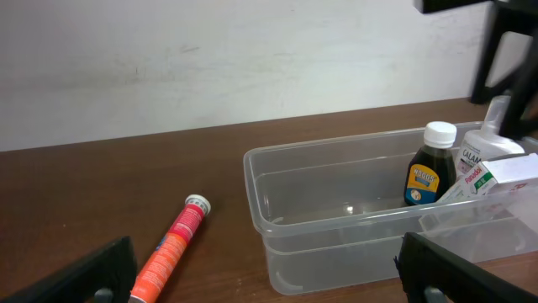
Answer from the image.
Query: If the white bottle @ column 484, row 146 were turned to face toward the orange tube, which way would it face in the image, right or left?
Result: left
Query: Which half of the frame is the better place to drop a tool that must not touch the orange tube, right or left?
Result: right
Query: Ranked by vertical place in the image, with rank 1 nearest the top edge, which of the orange tube or the white bottle @ column 484, row 146 has the lower-numbered rank?
Result: the white bottle
Query: When packing items in order from the camera's right side to its left side, would the gripper be packed after the white bottle @ column 484, row 146?
Result: yes
Query: A scan reads the image's pixels row by row starting from the top. Which does it reach first, the white bottle @ column 484, row 146 or the orange tube?
Result: the white bottle
Query: Which way should the dark bottle @ column 430, row 179 slide to reach the nearer side edge of the photo, right or left?
Result: right
